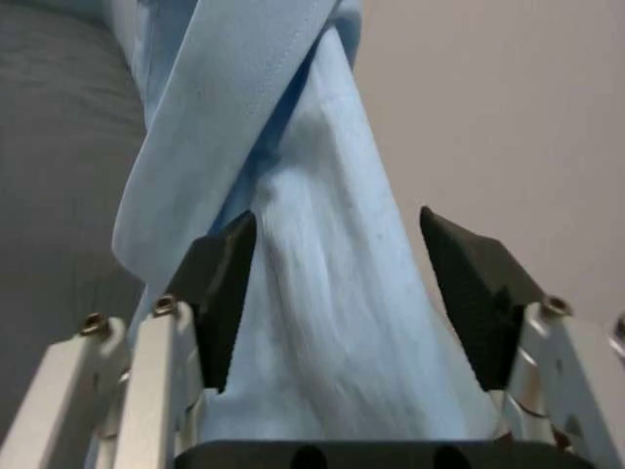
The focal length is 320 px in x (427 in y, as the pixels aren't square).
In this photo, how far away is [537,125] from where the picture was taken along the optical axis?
55.2 centimetres

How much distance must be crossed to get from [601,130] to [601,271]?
0.173m

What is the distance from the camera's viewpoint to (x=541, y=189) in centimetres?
56.1

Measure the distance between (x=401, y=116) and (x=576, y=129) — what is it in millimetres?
305

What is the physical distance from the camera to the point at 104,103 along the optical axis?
1.128m

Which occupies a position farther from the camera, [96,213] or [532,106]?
[96,213]

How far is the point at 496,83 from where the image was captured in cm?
58.2

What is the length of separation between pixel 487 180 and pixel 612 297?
0.240 m

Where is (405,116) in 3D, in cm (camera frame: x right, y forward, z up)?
(21.0, 69.2, 19.7)

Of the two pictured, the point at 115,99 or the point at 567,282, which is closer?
the point at 567,282

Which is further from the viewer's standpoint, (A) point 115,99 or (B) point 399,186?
(A) point 115,99

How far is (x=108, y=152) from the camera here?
1029 millimetres

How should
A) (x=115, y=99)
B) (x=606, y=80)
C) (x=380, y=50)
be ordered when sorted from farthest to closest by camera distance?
(x=115, y=99)
(x=380, y=50)
(x=606, y=80)

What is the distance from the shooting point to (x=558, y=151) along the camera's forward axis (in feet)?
1.772

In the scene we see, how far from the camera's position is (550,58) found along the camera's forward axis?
0.529 m

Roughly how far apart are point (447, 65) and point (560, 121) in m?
0.209

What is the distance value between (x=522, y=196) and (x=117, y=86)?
1367mm

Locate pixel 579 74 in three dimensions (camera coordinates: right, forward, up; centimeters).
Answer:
(43.9, 51.0, 19.8)

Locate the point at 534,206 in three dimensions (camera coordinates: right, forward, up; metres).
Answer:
(0.409, 0.570, 0.041)

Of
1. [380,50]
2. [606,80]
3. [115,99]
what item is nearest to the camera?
[606,80]

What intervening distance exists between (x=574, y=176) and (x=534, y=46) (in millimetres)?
180

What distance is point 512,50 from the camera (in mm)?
561

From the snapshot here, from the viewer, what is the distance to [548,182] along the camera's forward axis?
0.553 meters
